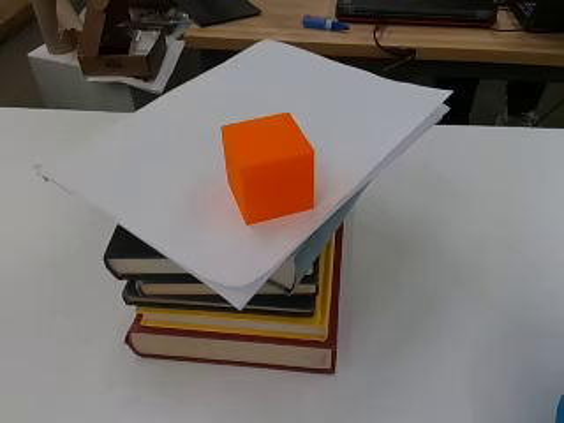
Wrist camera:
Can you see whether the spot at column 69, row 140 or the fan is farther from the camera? Fan not visible
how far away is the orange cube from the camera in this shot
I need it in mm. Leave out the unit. 333
